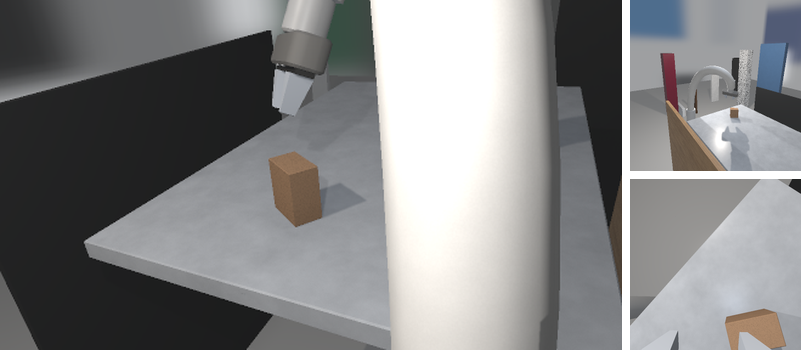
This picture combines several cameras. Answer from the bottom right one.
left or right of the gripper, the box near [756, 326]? Right.
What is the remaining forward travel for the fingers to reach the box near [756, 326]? 7.2cm.
